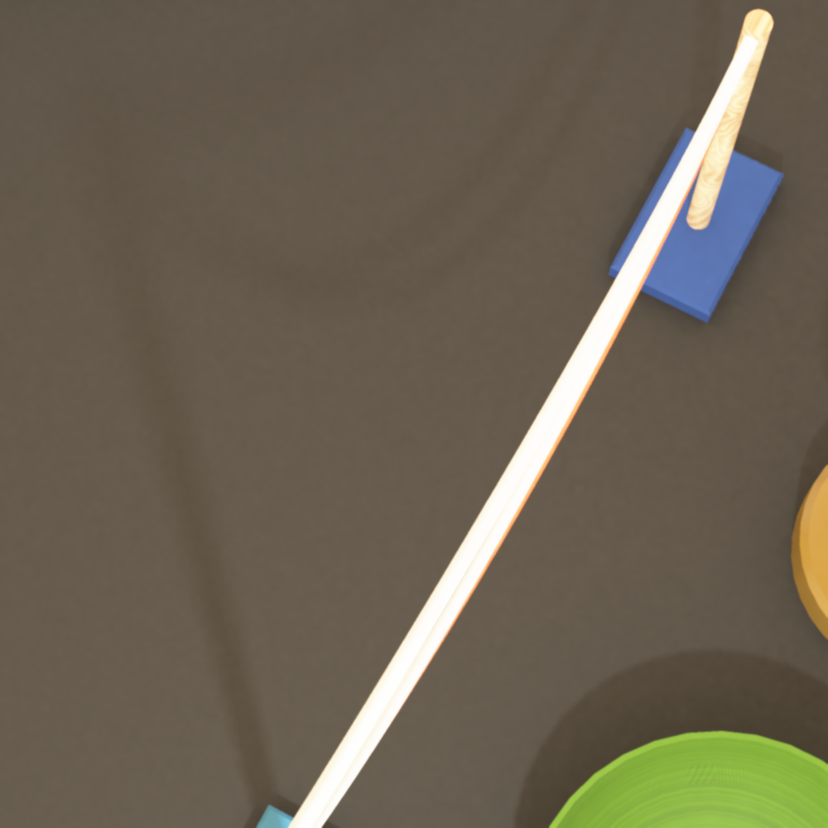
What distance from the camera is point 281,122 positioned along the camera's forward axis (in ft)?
3.99

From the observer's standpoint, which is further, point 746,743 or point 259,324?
point 259,324

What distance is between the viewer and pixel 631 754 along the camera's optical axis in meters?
1.05

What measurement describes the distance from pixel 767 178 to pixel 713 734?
326 millimetres

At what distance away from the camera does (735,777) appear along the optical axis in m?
1.07

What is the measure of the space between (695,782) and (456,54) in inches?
17.41

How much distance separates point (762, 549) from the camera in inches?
44.76

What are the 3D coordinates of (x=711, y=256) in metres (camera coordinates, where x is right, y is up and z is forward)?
(0.165, 0.088, 1.173)

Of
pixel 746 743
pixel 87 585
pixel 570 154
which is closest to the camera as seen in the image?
pixel 746 743

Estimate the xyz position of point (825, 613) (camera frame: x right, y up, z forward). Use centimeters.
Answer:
(21.4, -10.4, 109.4)

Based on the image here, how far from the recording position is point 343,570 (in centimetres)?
113.5

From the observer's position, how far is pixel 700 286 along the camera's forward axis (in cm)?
116.7

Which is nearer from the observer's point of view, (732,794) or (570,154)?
(732,794)

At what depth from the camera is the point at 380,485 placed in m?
1.15

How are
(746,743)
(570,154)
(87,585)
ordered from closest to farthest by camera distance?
(746,743) < (87,585) < (570,154)

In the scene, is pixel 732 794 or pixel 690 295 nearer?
pixel 732 794

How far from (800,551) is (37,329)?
0.44m

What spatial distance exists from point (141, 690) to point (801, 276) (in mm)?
431

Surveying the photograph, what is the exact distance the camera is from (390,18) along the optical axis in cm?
123.6

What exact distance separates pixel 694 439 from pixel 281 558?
23.5 cm

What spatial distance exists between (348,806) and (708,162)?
0.38 meters

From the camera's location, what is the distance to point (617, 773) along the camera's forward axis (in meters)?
1.05

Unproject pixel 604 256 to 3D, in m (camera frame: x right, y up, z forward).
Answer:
(0.108, 0.089, 1.189)
